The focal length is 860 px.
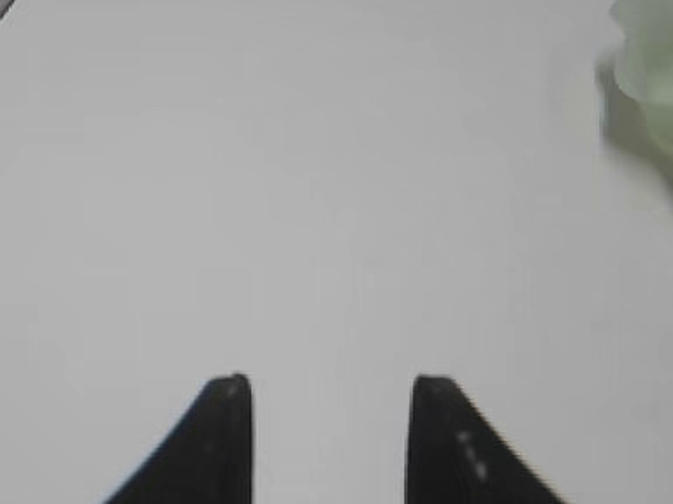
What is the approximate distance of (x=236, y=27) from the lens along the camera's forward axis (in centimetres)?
58.2

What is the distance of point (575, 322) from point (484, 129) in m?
0.147

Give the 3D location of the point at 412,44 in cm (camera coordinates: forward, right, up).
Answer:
(58.6, 5.2, 14.2)

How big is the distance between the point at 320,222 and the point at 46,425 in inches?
6.92

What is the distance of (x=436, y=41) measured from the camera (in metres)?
0.591

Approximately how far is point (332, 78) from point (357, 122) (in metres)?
0.046

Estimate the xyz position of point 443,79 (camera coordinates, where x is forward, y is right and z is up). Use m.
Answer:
(0.564, 0.070, 0.113)

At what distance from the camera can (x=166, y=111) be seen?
1.704ft

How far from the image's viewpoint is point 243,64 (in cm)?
55.7

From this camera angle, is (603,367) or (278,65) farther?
(278,65)

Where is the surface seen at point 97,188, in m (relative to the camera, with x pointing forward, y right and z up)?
(0.473, -0.132, 0.035)

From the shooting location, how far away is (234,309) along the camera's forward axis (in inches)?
16.85

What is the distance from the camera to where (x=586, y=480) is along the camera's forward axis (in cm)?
38.6

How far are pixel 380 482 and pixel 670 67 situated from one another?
370mm

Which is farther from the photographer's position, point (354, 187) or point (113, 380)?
point (354, 187)

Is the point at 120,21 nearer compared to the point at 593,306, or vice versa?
the point at 593,306

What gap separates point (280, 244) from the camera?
457mm

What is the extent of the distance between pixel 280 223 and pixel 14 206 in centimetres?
14.2

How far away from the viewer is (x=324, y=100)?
0.539 meters

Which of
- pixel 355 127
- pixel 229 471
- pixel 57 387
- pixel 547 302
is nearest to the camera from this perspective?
pixel 229 471

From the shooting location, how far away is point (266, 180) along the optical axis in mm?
488

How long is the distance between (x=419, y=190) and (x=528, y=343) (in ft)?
0.368

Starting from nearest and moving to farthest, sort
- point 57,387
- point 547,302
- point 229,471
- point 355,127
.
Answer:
point 229,471, point 57,387, point 547,302, point 355,127
